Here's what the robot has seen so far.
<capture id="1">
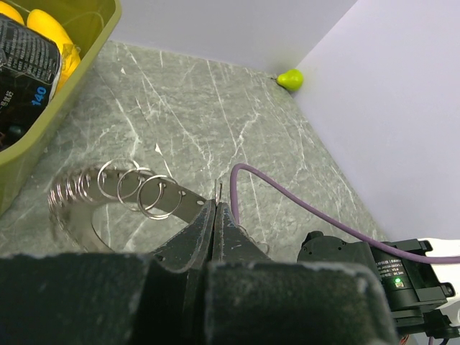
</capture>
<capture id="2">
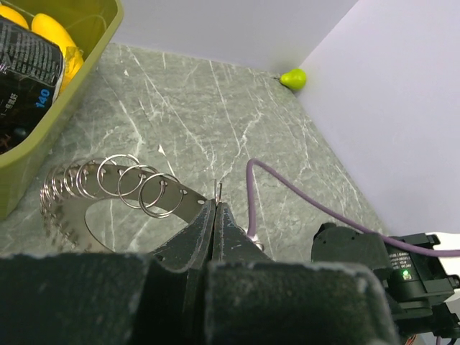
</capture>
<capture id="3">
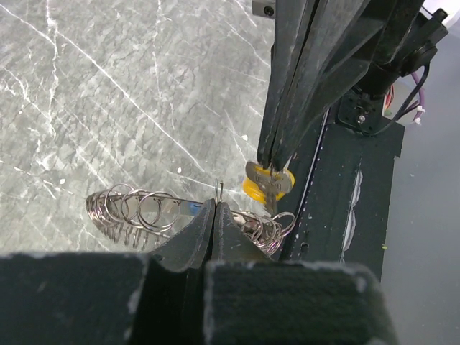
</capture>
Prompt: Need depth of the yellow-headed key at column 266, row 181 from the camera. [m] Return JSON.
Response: {"value_m": 0.138}

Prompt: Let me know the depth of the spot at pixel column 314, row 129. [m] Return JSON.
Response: {"value_m": 0.436}

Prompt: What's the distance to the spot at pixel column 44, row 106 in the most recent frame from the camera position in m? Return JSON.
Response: {"value_m": 0.381}

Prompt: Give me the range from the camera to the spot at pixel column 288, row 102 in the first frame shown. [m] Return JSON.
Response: {"value_m": 0.942}

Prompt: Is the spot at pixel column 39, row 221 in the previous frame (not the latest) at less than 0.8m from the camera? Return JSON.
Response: {"value": true}

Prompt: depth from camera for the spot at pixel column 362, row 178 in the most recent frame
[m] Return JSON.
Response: {"value_m": 0.403}

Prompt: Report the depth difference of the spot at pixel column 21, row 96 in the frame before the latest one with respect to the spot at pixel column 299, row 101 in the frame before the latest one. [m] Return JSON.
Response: {"value_m": -0.743}

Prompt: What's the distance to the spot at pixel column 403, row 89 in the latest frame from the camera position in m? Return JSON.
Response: {"value_m": 0.500}

